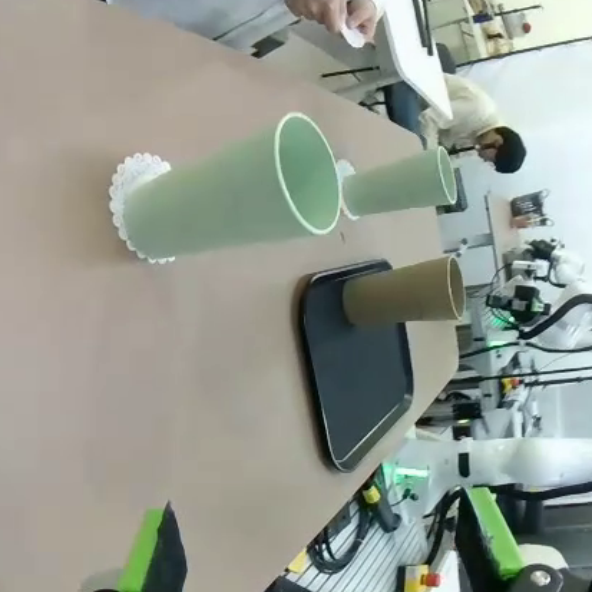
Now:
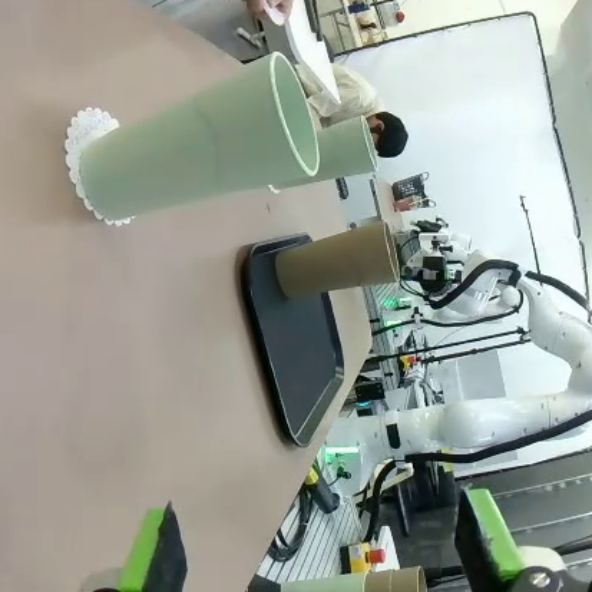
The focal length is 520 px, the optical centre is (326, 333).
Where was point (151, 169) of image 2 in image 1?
[178, 221]
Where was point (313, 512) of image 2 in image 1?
[372, 530]
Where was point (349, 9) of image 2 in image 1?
[473, 18]
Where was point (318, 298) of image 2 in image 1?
[393, 326]
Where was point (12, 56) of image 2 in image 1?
[57, 111]
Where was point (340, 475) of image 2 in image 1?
[406, 496]
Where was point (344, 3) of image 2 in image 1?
[469, 13]
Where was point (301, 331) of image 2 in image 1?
[368, 357]
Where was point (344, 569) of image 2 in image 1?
[398, 588]
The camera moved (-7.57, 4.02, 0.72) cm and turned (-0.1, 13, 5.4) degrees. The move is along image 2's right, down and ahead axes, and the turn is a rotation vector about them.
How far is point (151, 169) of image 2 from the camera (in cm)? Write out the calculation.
In image 1: (178, 221)
Lens distortion: too large to triangulate
Depth by eye: about 31.4 cm
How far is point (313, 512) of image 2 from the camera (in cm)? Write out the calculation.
In image 1: (372, 530)
Lens distortion: too large to triangulate
Depth by eye: about 109.3 cm
